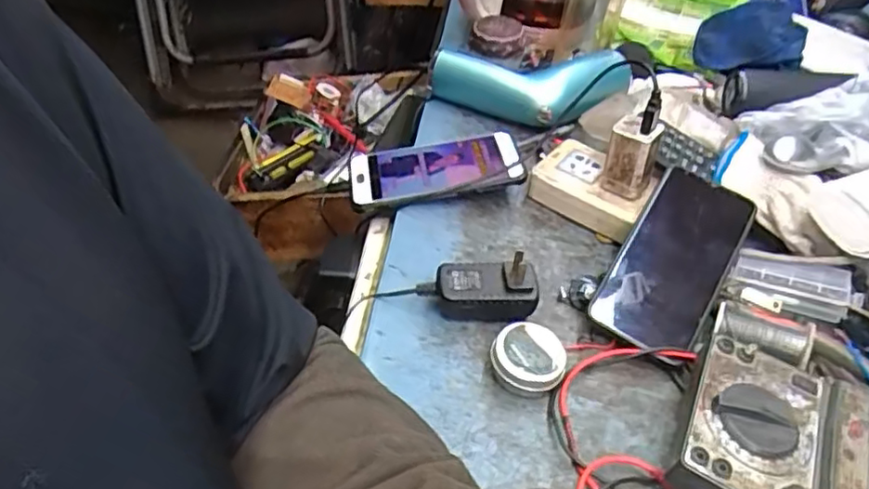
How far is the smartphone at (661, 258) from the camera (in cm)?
50.6
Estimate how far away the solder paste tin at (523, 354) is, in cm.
45.0
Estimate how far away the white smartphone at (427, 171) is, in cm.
59.7
